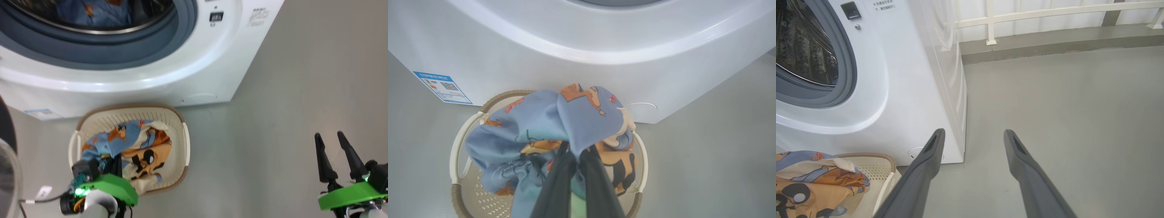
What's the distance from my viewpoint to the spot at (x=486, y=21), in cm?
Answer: Roughly 18 centimetres
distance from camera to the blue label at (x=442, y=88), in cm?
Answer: Roughly 29 centimetres
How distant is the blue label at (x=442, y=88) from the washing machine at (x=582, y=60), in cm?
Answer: Roughly 29 centimetres
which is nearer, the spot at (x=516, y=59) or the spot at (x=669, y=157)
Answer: The spot at (x=516, y=59)
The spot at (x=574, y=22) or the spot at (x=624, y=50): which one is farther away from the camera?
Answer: The spot at (x=624, y=50)
